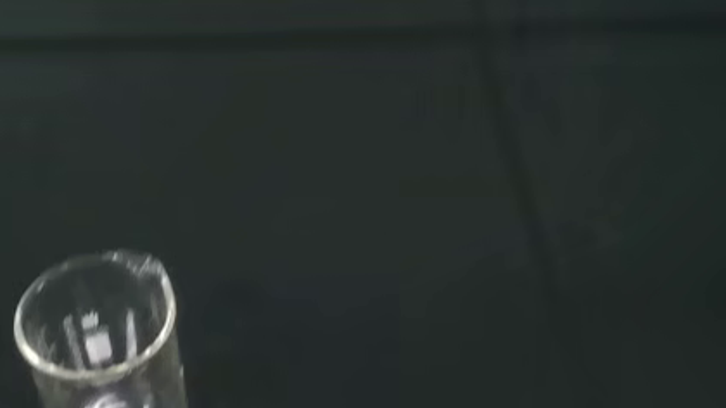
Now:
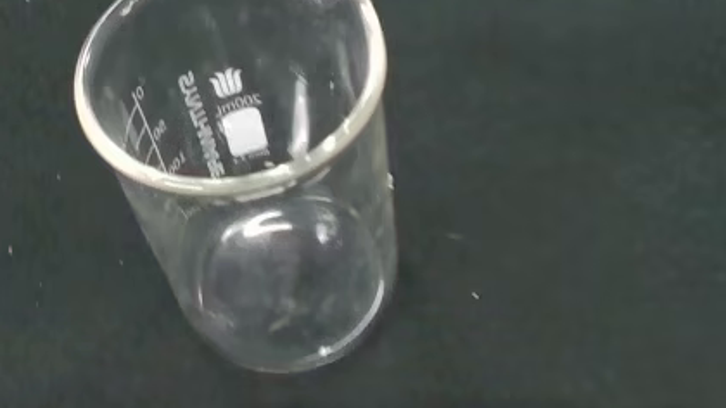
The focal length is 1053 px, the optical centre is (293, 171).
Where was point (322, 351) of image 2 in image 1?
out of view
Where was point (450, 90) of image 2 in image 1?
[215, 318]
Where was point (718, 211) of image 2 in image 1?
[359, 381]
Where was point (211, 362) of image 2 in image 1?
out of view
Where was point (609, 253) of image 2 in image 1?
[302, 407]
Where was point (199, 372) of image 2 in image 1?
out of view
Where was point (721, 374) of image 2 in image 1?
out of view
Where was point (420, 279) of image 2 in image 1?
out of view
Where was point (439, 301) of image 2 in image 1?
out of view
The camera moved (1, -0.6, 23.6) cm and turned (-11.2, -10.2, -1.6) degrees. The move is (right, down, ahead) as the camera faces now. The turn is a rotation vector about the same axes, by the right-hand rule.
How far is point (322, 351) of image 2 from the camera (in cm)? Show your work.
In image 1: out of view, so can't triangulate
Estimated depth: about 27.1 cm
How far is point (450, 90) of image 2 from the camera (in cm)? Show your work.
In image 1: (215, 318)
Lens distortion: small
With the camera's turn undone = (215, 318) rotated by (11.2, 10.2, 1.6) degrees = (402, 111)
Parallax in x = 402 - 450 = -48 px
Pixels from centre = 402 - 293 = 109 px
Depth = (focal length * move right - pixels from centre * move ahead) / parallax = (1053 * 1 - 109 * 23.6) / (-48) = (1053 - 2572.4) / (-48) = -1519.4 / (-48) = 31.7 cm
